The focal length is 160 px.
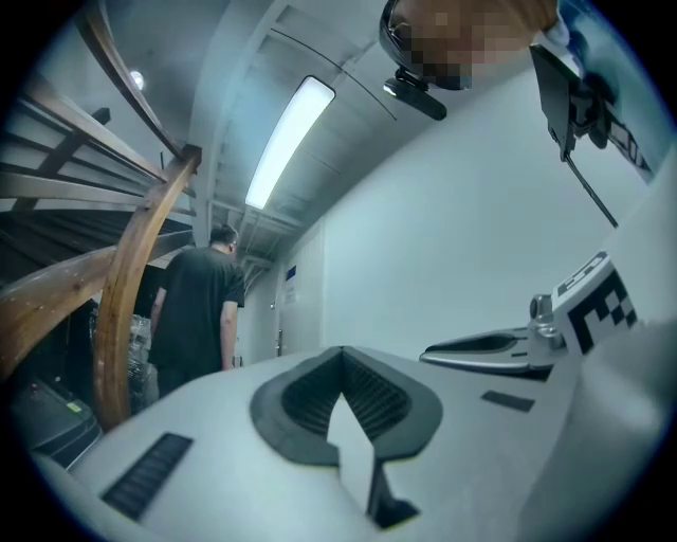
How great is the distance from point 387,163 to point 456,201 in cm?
49.9

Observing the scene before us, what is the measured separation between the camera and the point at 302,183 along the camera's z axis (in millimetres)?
1426

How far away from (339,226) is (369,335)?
0.751 metres

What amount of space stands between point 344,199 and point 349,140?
1.747ft

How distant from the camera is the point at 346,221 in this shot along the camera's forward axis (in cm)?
104.5

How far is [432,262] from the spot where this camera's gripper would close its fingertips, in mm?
562

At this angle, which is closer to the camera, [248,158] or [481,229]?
[481,229]

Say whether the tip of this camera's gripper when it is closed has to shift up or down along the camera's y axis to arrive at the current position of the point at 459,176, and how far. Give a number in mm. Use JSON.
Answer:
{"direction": "up", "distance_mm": 423}

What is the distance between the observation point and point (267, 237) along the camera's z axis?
1.958 m

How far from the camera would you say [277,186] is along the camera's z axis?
4.063 ft

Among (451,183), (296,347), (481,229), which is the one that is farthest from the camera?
(296,347)

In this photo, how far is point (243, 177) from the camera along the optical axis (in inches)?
49.57

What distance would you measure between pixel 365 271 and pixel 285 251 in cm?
144.7

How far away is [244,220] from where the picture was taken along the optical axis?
152.4 centimetres

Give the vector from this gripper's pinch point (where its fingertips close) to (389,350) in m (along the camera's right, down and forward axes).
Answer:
(0.204, 0.286, 0.528)

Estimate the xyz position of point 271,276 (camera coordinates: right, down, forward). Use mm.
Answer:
(-1026, 61, 2257)

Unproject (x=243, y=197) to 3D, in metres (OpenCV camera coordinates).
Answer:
(-0.904, -0.704, 1.283)

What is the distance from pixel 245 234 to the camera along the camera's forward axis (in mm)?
1759

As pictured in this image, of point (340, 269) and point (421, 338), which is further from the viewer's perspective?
point (340, 269)

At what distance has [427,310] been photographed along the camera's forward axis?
53.9 cm

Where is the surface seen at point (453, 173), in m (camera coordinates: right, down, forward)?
(0.443, -0.393, 0.495)

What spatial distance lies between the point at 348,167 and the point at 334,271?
32.51 inches

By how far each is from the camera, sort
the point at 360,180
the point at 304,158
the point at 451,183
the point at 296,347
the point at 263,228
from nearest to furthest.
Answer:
the point at 451,183, the point at 360,180, the point at 304,158, the point at 296,347, the point at 263,228

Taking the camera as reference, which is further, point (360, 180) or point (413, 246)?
point (360, 180)

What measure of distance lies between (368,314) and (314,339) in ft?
1.917

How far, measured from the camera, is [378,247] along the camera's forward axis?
2.580 ft

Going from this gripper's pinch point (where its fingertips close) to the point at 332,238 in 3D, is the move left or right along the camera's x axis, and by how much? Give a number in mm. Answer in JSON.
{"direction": "left", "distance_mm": 67}
